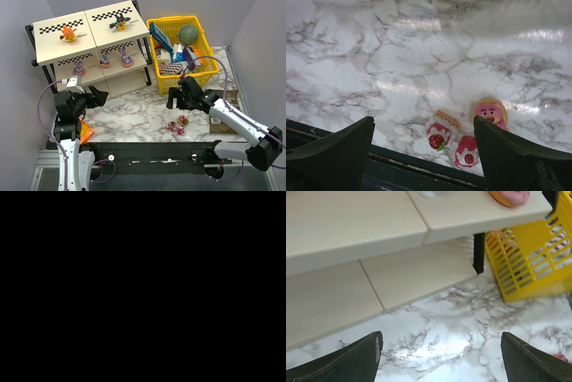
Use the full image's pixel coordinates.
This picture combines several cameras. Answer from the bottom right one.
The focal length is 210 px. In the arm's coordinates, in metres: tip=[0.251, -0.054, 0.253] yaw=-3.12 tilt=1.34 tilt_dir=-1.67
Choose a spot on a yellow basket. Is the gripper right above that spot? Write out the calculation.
Yellow basket: pixel (535, 263)
Going straight down, the gripper lands at: (380, 376)
Offset right in the picture ≈ 0.249 m
Offset up in the picture ≈ 0.215 m
Picture right, in the arm's axes = (cos(yaw), sin(yaw)) = (cos(-3.12), sin(-3.12)) = (-1.000, -0.022)
Picture up, in the arm's axes = (-sin(yaw), cos(yaw)) = (0.022, -1.000)
Move = offset right * picture right + offset up * picture up = 0.249 * (-1.000, -0.022) + 0.215 * (0.022, -1.000) = (-0.244, -0.220) m
Goal = tip + move = (0.251, -0.054) + (-0.244, -0.220) = (0.007, -0.274) m
Length of the move = sqrt((-0.244)^2 + (-0.220)^2) = 0.329 m
Lined up (within 0.02 m)? 0.329 >= 0.02, so no
